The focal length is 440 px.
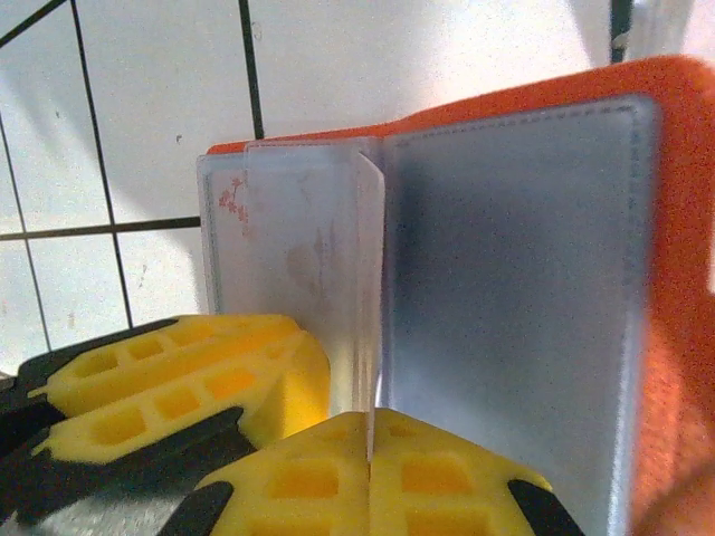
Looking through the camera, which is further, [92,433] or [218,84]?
[218,84]

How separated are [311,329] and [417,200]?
50 mm

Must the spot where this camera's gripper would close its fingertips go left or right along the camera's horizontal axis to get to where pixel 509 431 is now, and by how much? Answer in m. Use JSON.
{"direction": "right", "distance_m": 0.033}

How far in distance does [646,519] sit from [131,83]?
210 millimetres

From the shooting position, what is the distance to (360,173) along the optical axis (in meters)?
0.111

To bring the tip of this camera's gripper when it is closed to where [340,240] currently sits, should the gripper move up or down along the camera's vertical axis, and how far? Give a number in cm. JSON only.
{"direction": "up", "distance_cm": 4.3}

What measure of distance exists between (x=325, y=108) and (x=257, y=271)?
0.054 m

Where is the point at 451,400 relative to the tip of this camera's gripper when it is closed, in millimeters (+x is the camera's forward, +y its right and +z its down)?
(17, 22, -2)

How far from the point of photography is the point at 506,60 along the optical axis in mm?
97

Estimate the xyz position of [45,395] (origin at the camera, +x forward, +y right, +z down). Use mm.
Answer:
(100, -71, 28)

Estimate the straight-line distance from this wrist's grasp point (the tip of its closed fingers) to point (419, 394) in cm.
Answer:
2.9

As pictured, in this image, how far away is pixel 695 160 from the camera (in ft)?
0.228

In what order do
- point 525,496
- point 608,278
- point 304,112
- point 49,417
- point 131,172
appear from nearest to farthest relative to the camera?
point 525,496
point 608,278
point 49,417
point 304,112
point 131,172

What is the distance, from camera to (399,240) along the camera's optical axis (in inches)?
4.49

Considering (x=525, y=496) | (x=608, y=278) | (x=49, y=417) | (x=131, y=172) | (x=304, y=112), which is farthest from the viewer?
(x=131, y=172)

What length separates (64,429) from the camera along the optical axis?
88 millimetres

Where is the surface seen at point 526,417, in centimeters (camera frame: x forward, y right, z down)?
(9.6, 3.7, 3.2)

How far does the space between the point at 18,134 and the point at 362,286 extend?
0.771 feet

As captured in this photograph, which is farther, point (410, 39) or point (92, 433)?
point (410, 39)

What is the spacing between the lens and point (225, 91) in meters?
0.145

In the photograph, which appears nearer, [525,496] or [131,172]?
[525,496]

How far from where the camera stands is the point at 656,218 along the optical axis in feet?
0.241

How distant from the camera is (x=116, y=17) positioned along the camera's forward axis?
0.171m

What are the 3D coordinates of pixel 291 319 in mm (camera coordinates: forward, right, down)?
(129, -19, 14)

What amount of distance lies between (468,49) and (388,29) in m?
0.023

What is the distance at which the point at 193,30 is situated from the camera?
0.487 ft
